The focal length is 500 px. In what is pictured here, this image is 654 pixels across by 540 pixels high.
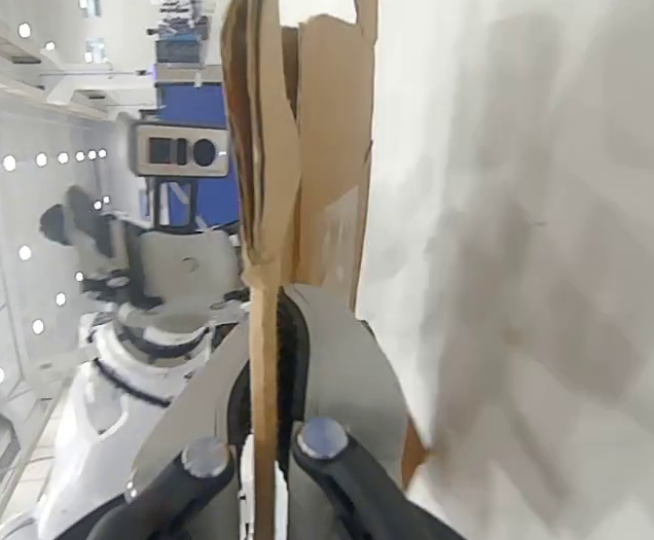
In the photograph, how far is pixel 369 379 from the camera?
102 millimetres

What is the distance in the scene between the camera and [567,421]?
6.31 inches

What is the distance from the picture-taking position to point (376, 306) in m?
0.31

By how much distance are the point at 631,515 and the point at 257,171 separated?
0.13 meters

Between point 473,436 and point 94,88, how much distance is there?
7.80 m

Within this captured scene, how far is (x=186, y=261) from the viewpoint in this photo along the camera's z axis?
264 mm

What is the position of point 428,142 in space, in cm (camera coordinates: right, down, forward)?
(4.8, -5.9, 24.7)

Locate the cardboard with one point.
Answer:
[299,140]

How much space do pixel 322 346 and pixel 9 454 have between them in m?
7.51

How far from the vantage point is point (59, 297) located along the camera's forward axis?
6.87m

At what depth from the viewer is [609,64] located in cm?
14.9

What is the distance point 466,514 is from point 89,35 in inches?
306.51

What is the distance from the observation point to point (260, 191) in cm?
9.7

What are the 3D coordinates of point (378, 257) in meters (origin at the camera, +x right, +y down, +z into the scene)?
(0.033, -0.007, 0.305)

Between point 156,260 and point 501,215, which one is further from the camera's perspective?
point 156,260

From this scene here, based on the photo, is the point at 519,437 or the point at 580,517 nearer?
the point at 580,517

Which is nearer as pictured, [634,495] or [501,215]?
[634,495]

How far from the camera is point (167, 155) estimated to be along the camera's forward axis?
1.034ft
